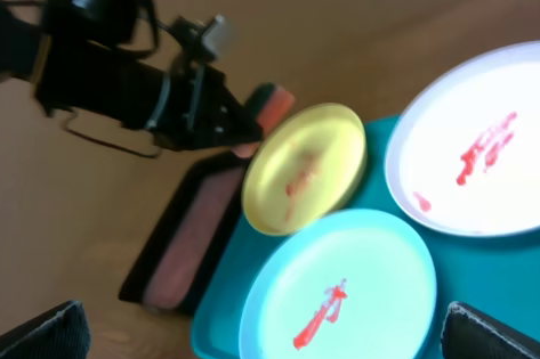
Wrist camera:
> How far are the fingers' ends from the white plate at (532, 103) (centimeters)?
32.5 centimeters
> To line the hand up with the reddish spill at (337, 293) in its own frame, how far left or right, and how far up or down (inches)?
Right by 2.5 inches; down by 6.0 inches
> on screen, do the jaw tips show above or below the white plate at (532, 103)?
Below
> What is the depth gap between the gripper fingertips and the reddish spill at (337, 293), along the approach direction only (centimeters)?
18.9 centimeters
